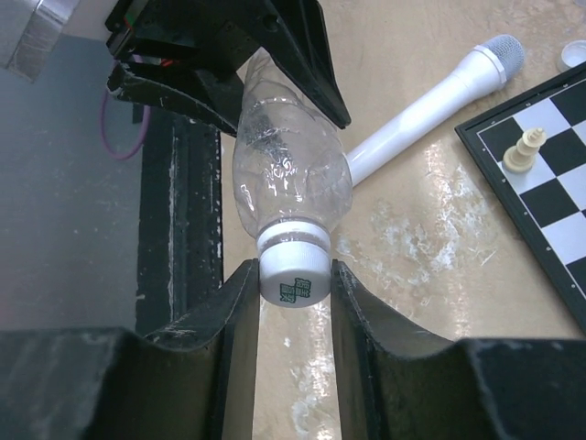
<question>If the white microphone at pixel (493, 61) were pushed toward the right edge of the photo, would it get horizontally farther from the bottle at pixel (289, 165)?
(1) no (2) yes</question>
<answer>2</answer>
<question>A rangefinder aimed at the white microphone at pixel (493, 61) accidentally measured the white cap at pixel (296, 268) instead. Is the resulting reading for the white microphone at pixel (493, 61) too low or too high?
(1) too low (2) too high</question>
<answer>1</answer>
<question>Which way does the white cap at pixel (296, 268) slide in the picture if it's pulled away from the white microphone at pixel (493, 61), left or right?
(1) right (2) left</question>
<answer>2</answer>
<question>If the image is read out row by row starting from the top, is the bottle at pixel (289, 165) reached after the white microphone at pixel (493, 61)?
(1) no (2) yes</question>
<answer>2</answer>
